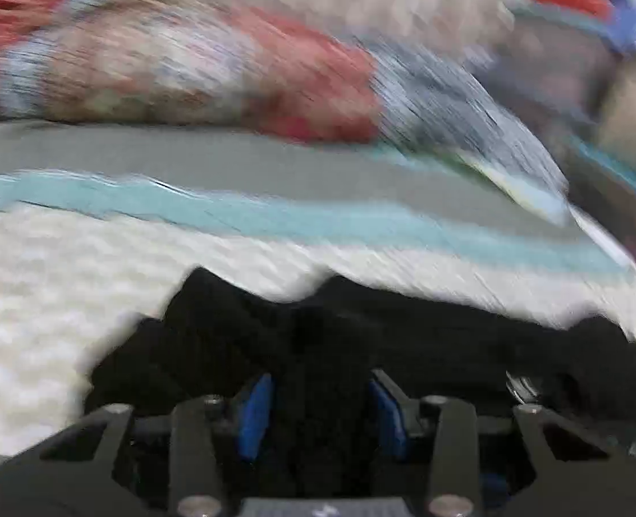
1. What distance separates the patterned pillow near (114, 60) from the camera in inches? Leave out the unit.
22
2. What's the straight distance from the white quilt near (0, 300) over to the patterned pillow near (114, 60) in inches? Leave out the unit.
18
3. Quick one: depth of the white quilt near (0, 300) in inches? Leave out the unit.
10
